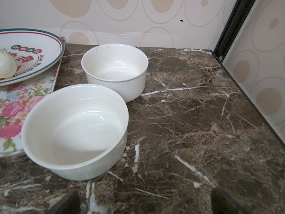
sideways offset of the plate at (47, 43) from fingertips:
Left: 21.8 cm.
the plate at (47, 43) forward separation from the jaw tips along the gripper's axis:
27.0 cm.
